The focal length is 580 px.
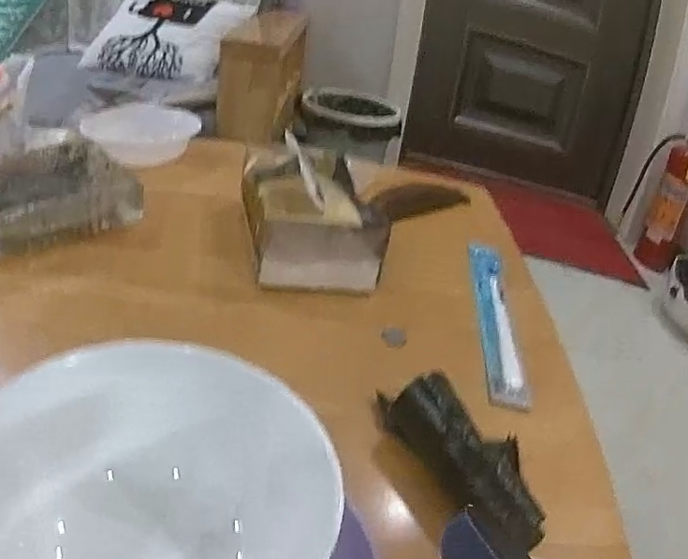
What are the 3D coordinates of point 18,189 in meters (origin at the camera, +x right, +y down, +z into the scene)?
(-0.323, -0.099, 0.511)

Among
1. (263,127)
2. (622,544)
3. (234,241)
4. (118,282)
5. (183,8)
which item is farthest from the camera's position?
(183,8)

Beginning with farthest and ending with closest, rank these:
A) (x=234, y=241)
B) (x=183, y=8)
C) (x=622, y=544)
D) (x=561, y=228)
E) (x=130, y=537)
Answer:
(x=561, y=228) → (x=183, y=8) → (x=234, y=241) → (x=622, y=544) → (x=130, y=537)

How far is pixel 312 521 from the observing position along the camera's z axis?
0.531 feet

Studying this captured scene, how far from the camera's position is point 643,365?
4.528ft

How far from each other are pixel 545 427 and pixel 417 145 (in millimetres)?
1881

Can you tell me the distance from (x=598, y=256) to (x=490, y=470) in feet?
5.785

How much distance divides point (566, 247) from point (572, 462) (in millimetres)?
1617

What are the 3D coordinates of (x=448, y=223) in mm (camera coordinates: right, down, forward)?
(118, -63, 634)

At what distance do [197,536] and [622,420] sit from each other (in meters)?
1.240

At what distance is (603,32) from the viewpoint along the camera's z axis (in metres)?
1.883

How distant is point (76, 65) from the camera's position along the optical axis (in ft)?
4.727

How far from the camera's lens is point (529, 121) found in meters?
2.093

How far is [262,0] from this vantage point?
1597mm

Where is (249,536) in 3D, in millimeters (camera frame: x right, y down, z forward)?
(-29, 86, 179)

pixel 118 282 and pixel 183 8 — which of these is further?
pixel 183 8

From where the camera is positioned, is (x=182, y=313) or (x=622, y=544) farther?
(x=182, y=313)

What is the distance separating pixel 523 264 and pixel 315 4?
1416mm

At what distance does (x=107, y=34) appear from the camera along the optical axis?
4.662 feet

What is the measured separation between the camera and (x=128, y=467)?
19.9cm

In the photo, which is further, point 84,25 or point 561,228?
point 561,228

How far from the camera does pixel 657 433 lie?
117.3 centimetres

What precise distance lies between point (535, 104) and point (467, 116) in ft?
0.917
